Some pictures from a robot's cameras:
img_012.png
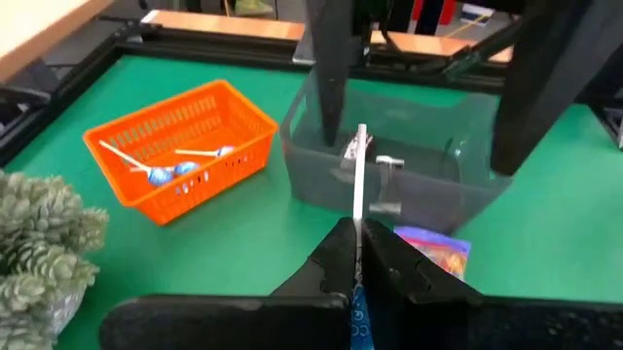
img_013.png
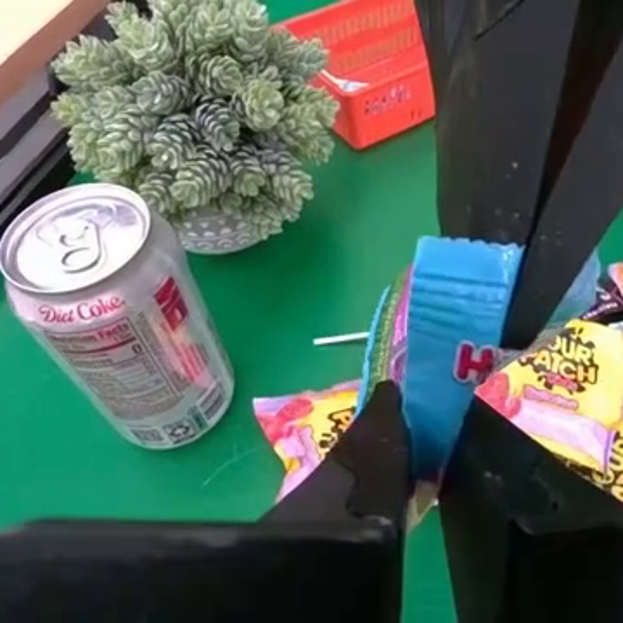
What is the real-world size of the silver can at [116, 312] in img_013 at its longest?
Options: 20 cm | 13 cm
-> 13 cm
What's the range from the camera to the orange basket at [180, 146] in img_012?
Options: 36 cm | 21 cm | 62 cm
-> 36 cm
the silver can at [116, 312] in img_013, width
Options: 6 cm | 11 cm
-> 6 cm
